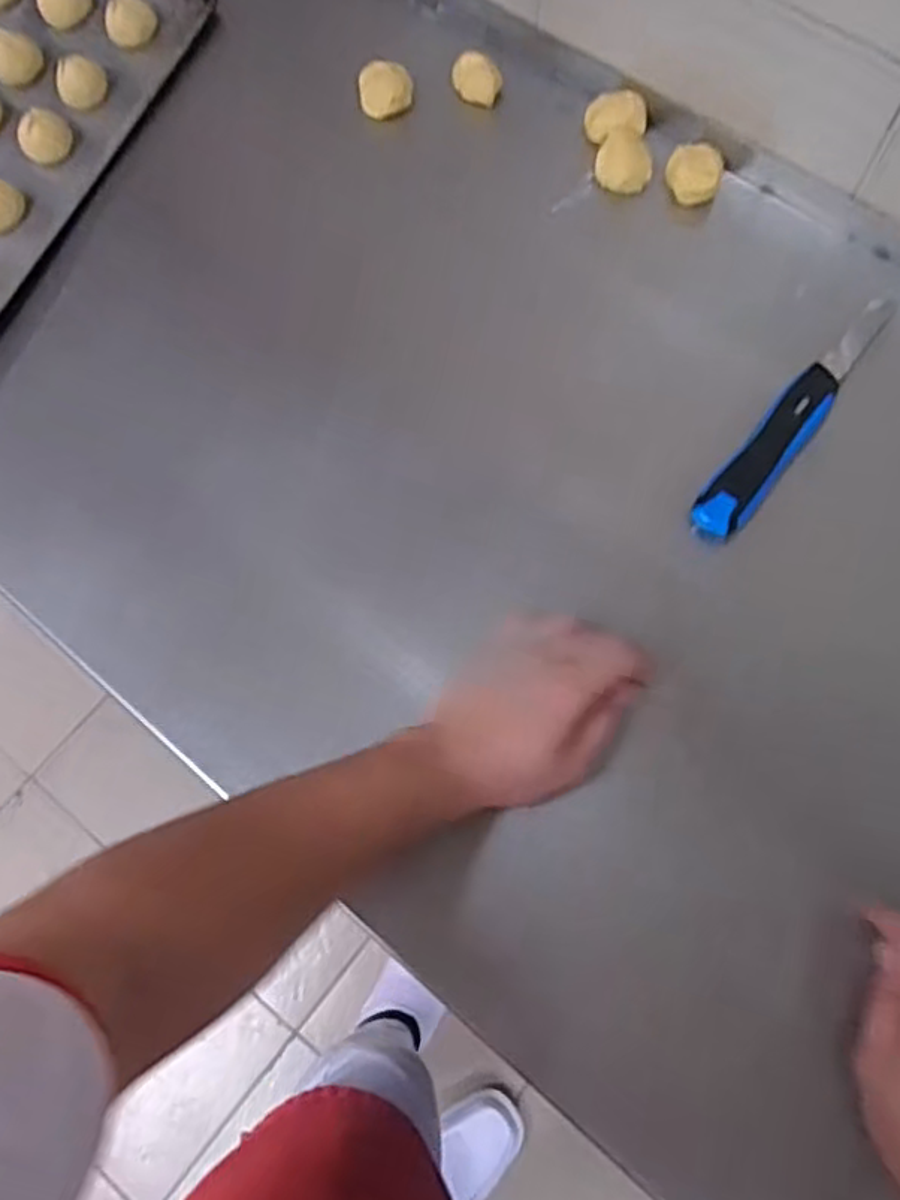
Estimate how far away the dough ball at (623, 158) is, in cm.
68.2
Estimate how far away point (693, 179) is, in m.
0.66
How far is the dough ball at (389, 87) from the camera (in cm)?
72.1
